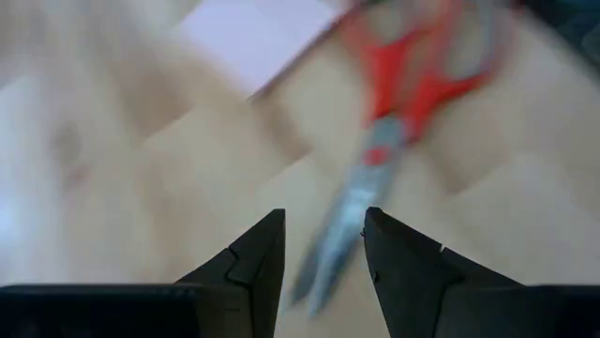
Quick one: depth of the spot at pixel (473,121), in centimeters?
The spot at pixel (473,121) sits about 15.5 cm away.
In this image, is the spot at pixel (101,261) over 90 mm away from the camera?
Yes
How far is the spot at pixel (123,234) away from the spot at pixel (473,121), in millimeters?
The distance is about 197 mm.
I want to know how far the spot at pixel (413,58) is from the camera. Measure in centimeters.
17.0 cm or so.
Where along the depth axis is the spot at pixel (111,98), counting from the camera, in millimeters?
198 mm or so.
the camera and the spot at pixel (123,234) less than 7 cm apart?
No
